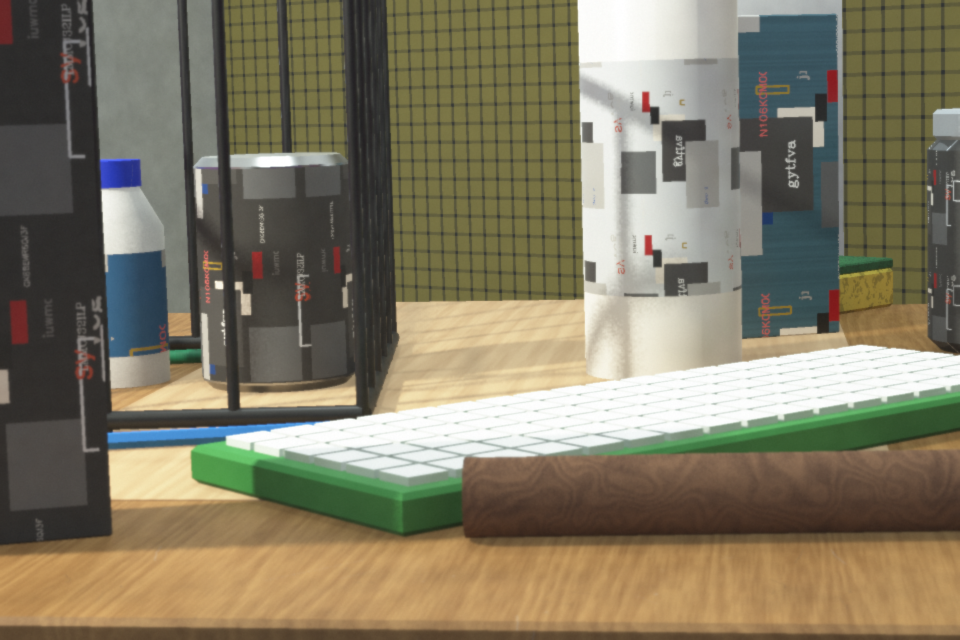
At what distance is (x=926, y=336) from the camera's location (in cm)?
111.0

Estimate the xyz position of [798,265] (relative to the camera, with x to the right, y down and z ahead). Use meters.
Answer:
(0.174, -0.030, 1.121)

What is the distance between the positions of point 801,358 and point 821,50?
26.8 centimetres

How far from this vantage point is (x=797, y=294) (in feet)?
3.683

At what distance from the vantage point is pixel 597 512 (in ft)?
2.046

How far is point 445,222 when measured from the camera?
4.072 metres

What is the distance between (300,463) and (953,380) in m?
0.284

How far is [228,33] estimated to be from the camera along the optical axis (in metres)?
4.405

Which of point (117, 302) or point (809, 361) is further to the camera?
point (117, 302)

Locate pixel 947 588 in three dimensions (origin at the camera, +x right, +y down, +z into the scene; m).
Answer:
(0.128, 0.073, 0.561)

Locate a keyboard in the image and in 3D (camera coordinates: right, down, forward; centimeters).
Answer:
(622, 417), at (5.3, 3.6, 75.8)

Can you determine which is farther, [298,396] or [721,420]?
[298,396]

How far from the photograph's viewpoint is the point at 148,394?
3.188 ft

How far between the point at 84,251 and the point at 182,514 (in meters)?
0.100

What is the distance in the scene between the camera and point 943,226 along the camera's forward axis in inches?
40.60

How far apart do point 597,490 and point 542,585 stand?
5.4 centimetres

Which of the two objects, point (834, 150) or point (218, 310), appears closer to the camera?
point (218, 310)

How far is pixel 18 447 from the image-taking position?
0.646 m
